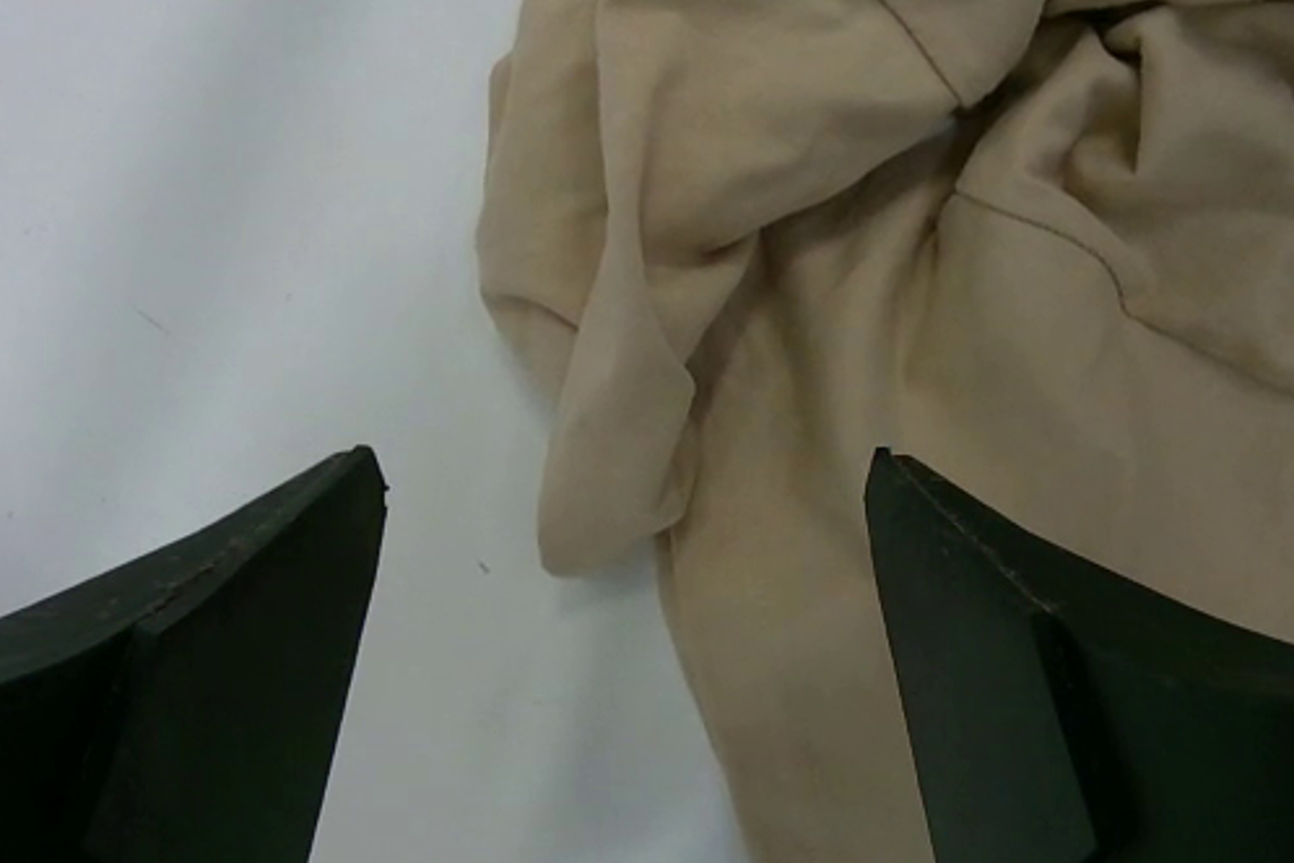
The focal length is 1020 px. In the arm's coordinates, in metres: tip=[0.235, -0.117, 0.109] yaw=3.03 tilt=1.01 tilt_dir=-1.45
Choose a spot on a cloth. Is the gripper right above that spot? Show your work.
Cloth: at (988, 100)
Where the gripper would land: (779, 464)
Gap right in the picture ≈ 0.051 m
Gap up in the picture ≈ 0.076 m
Picture right, in the arm's axes = (cos(yaw), sin(yaw)) = (cos(3.03), sin(3.03)) = (-0.994, 0.111)
Picture up, in the arm's axes = (-sin(yaw), cos(yaw)) = (-0.111, -0.994)
Move = gap right * picture right + gap up * picture up = 0.051 * (-0.994, 0.111) + 0.076 * (-0.111, -0.994) = (-0.059, -0.070) m
Goal = tip + move = (0.235, -0.117) + (-0.059, -0.070) = (0.176, -0.187) m
Length of the move = sqrt((-0.059)^2 + (-0.070)^2) = 0.092 m
Lined up (within 0.02 m)? 0.092 >= 0.02, so no
